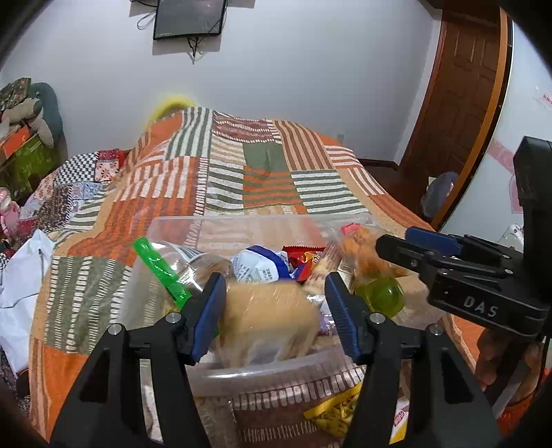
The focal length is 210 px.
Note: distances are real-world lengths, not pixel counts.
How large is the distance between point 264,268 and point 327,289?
2.86 inches

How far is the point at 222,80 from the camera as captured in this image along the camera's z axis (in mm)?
1066

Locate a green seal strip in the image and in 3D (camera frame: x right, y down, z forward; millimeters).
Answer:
(157, 267), at (-75, 28, 117)

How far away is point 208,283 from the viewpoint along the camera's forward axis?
0.101 m

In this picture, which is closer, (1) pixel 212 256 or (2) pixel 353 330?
(2) pixel 353 330

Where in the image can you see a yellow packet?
(334, 410)

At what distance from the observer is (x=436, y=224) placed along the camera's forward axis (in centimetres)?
105.7

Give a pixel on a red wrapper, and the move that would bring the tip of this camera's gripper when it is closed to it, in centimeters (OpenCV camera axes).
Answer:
(304,253), offset (2.9, -0.2, 9.1)

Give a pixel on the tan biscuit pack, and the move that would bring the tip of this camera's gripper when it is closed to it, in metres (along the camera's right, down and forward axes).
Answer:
(269, 324), offset (-0.004, 0.022, -0.023)

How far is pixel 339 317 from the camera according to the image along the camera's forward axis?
0.277 ft

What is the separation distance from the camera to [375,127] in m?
1.664

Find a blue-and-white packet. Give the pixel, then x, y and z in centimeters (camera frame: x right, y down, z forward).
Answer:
[257,265], at (-1.6, 3.5, 17.0)

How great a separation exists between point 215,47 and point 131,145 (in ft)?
2.732

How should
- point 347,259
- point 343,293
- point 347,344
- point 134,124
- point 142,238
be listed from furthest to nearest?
point 134,124 → point 347,259 → point 142,238 → point 343,293 → point 347,344

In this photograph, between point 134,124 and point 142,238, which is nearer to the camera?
point 142,238

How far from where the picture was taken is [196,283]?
126 mm

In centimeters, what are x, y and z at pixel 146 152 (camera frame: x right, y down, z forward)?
(-33.9, -18.4, 45.6)

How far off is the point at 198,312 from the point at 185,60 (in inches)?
54.13

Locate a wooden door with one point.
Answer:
[459,86]

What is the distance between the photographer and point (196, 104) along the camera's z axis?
1.117m

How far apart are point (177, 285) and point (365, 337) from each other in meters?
0.108

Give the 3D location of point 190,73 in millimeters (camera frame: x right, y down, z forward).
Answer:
(-513, -893, 963)

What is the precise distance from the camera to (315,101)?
4.441 ft
